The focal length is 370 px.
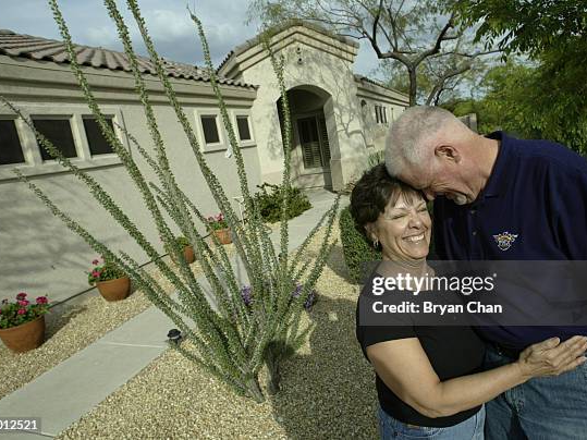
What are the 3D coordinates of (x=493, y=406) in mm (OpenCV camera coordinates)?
(931, 867, 1706)

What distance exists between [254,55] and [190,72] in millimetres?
3367

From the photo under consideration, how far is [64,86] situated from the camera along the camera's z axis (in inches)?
255

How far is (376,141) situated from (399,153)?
17.0 meters

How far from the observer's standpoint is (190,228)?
270 cm

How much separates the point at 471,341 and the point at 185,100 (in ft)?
31.5

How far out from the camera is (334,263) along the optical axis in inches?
271

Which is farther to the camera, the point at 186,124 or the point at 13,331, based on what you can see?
the point at 13,331

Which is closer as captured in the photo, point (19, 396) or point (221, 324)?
point (221, 324)

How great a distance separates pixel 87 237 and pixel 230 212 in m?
1.02

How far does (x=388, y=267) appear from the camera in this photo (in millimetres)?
1519

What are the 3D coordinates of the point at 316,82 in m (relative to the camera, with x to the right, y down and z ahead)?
(0.86, -5.12, 13.75)

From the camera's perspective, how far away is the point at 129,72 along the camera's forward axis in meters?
7.72

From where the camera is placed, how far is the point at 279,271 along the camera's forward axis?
10.3ft

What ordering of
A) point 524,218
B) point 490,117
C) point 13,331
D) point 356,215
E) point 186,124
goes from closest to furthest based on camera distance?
point 524,218 < point 356,215 < point 186,124 < point 13,331 < point 490,117

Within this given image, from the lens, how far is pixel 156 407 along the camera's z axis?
339 cm

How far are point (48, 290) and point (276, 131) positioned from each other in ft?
29.9

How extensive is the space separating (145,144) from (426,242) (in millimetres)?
7789

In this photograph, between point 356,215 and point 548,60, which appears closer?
point 356,215

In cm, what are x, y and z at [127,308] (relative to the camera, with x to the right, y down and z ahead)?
(-267, 144, 604)

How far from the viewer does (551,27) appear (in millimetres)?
3334

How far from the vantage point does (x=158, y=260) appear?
2732 mm

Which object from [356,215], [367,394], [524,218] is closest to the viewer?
[524,218]
